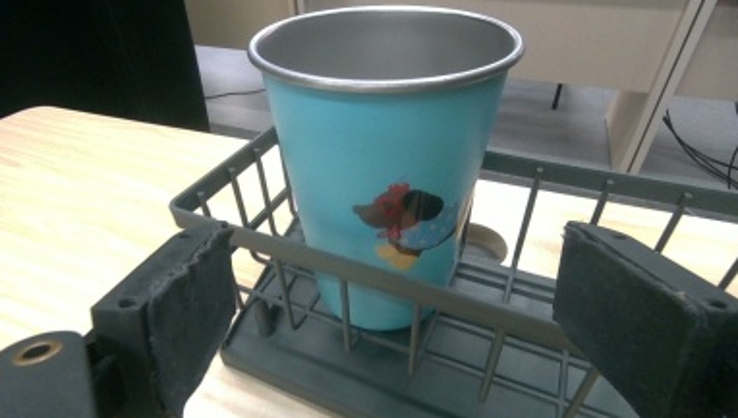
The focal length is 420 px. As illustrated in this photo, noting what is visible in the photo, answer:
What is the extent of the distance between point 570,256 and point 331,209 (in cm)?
7.4

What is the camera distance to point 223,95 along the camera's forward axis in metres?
2.12

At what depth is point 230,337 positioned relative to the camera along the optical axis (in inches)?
8.48

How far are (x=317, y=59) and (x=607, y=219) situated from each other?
251 mm

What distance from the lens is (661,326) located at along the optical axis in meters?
0.07

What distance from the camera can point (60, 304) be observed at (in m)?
0.26

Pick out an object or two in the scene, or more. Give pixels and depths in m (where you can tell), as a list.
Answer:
- teal metal cup (387, 157): 0.121 m
- dark wire basket (545, 186)

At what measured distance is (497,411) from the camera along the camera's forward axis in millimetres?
180

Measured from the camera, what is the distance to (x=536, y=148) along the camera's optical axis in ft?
5.53

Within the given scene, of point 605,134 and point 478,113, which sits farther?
point 605,134

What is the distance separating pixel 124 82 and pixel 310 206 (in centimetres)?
120.7

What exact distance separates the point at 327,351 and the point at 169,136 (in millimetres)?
329

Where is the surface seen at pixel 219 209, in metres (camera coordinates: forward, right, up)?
(0.331, -0.120, -0.001)

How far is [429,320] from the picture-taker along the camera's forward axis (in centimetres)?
20.6

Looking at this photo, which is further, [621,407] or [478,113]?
[621,407]

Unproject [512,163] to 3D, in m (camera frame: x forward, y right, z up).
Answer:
(0.190, 0.064, 0.020)

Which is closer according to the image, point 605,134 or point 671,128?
point 671,128

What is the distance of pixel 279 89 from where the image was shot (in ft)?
0.40
